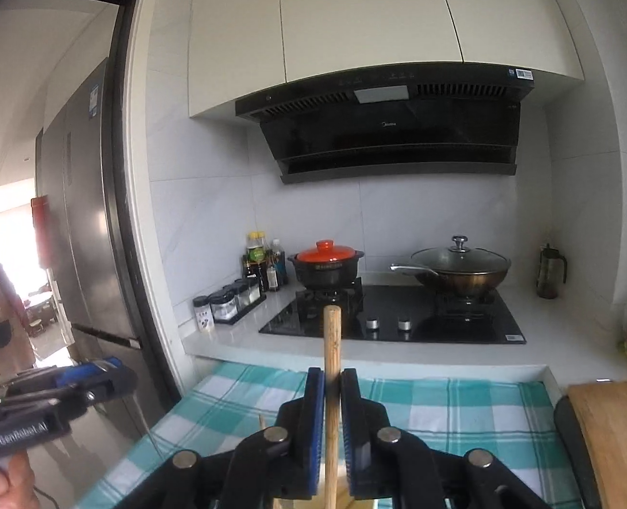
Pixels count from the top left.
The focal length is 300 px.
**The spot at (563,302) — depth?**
The spot at (563,302) lies at roughly 29.1 inches from the camera.

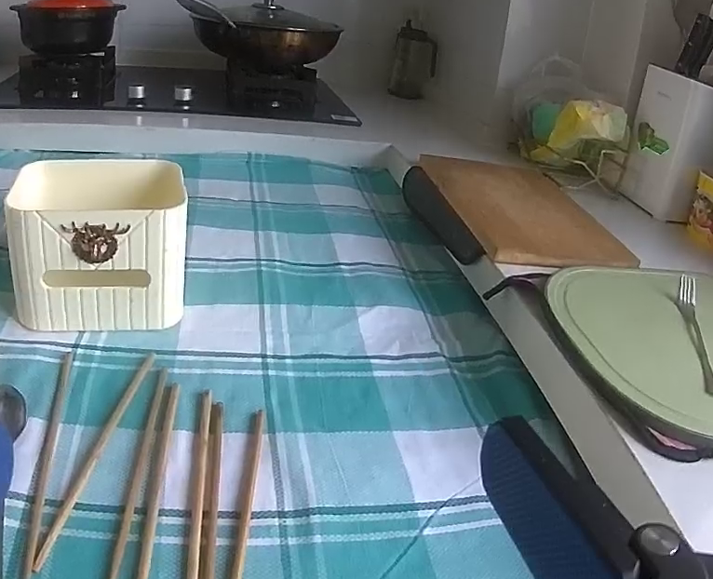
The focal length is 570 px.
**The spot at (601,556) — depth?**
The spot at (601,556) lies at roughly 3.0 inches from the camera.

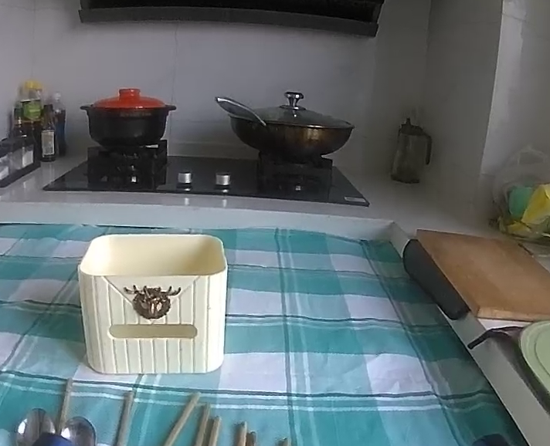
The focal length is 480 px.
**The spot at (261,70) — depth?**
The spot at (261,70) lies at roughly 56.0 inches from the camera.

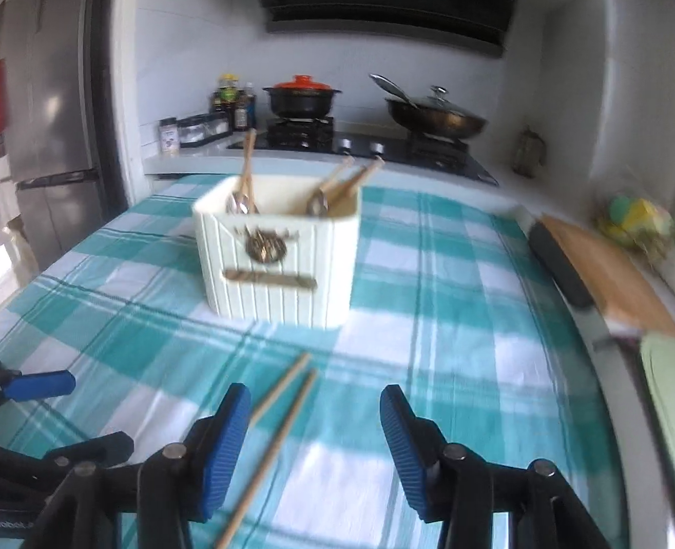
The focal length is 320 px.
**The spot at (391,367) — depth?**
The spot at (391,367) lies at roughly 11.5 inches from the camera.

